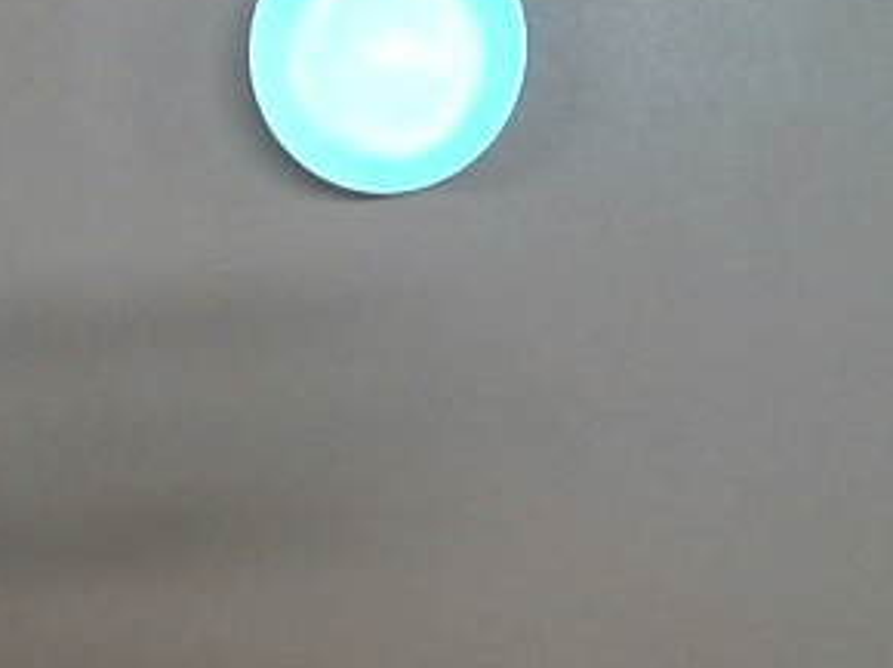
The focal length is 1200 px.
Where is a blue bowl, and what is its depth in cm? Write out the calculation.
Pixel: (386, 47)
Endpoints: (250, 49), (525, 49)
Span in the image = 525 - 250 = 275 px
True span ~ 12.5 cm
Depth = focal length * true span / span in the image = 1200 * 12.5 / 275 = 54.5 cm
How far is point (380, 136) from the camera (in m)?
0.565
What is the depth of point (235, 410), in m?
0.607
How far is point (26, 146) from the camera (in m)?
0.585
